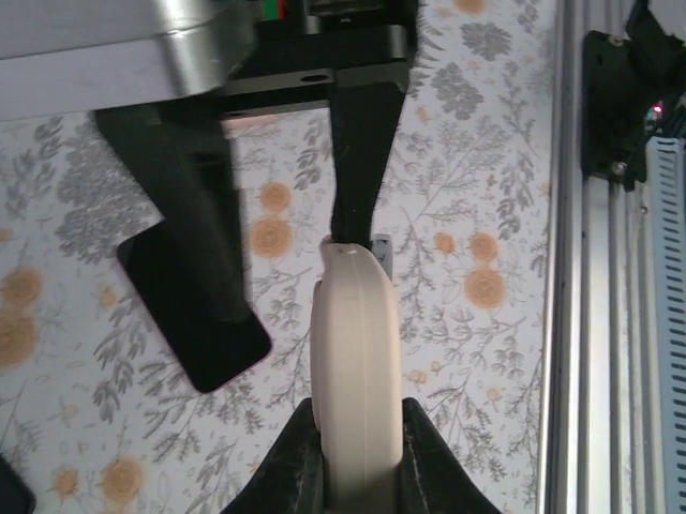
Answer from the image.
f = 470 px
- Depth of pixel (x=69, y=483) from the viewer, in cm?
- It's about 33.4 centimeters away.
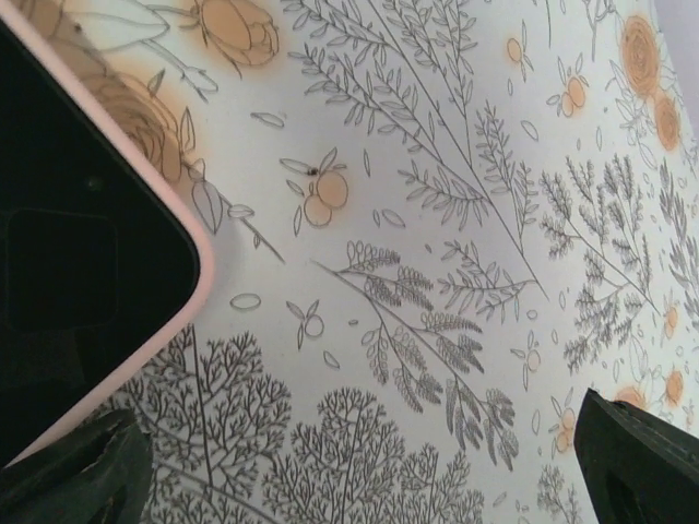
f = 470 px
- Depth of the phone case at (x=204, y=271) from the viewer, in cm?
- It's about 10.3 centimeters away.
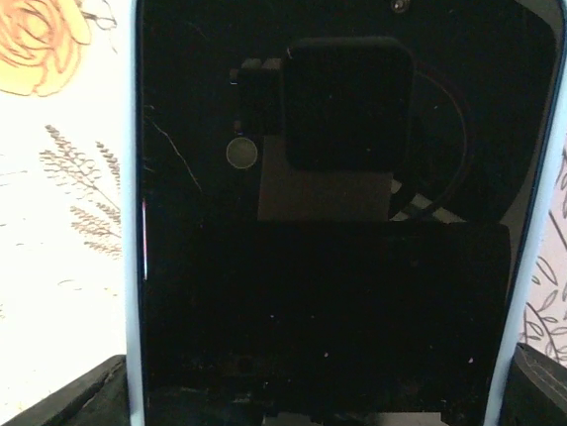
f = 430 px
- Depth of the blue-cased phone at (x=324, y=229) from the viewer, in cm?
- It's about 7.9 centimeters away.
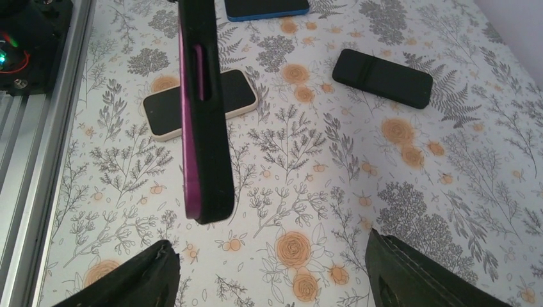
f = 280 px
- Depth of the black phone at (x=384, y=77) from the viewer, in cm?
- It's about 41.9 centimeters away.
